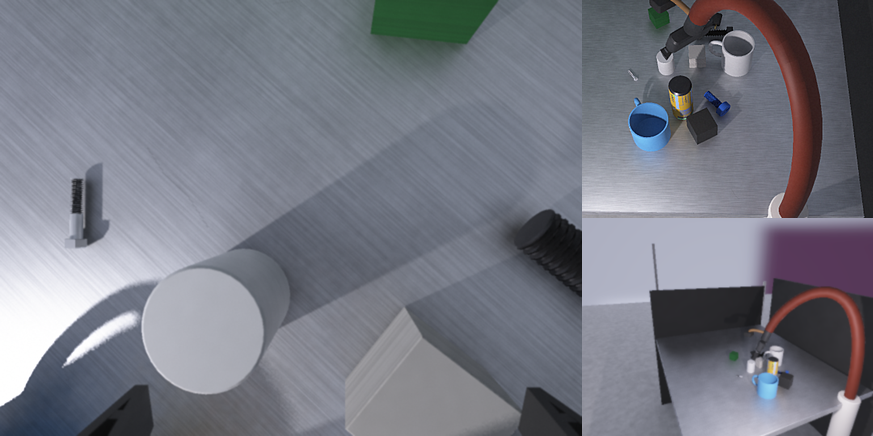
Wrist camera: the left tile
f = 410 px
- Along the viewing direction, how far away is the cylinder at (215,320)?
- 5.3 inches
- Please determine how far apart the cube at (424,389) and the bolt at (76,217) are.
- 6.6 inches
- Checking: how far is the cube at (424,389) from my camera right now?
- 5.5 inches
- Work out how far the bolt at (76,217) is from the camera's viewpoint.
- 7.7 inches
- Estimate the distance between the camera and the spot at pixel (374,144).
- 7.2 inches
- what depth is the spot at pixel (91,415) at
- 8.0 inches
